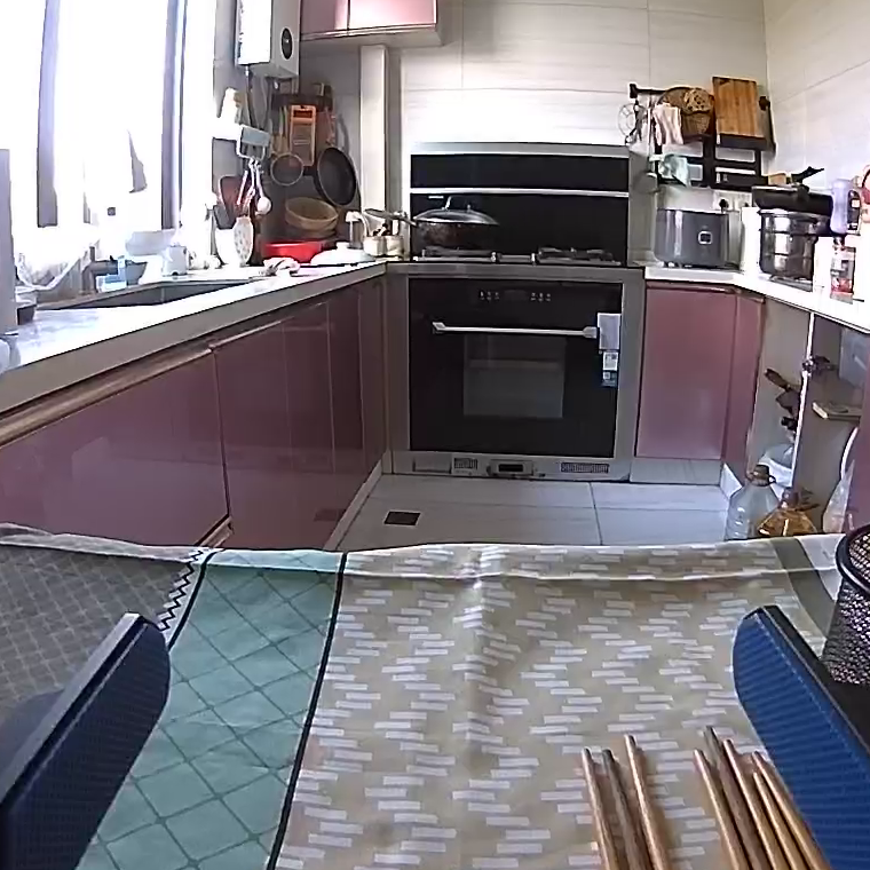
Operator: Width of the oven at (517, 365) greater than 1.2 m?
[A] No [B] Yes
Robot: A
